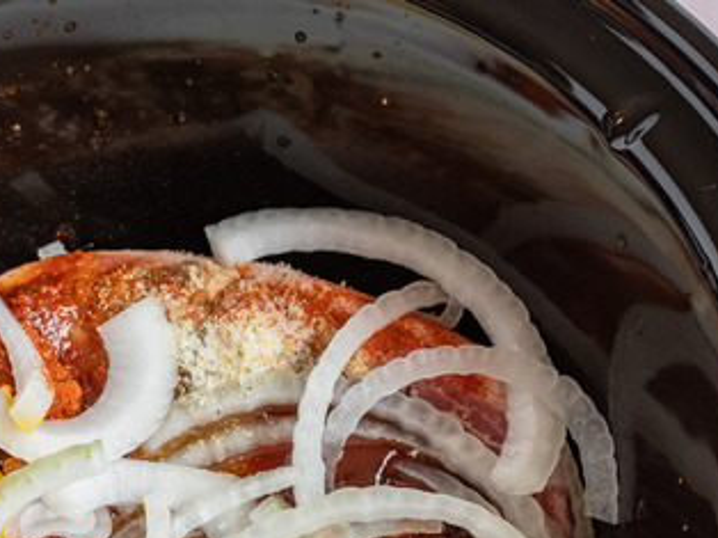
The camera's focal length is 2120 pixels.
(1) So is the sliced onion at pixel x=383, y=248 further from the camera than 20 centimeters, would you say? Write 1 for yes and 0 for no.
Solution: 1
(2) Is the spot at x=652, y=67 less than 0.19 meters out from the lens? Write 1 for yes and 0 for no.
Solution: 0
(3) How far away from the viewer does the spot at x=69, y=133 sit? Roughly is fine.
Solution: about 42 centimeters
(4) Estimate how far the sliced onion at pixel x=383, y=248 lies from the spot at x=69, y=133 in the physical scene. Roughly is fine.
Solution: about 7 centimeters
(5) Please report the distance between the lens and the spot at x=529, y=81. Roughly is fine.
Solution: about 38 centimeters
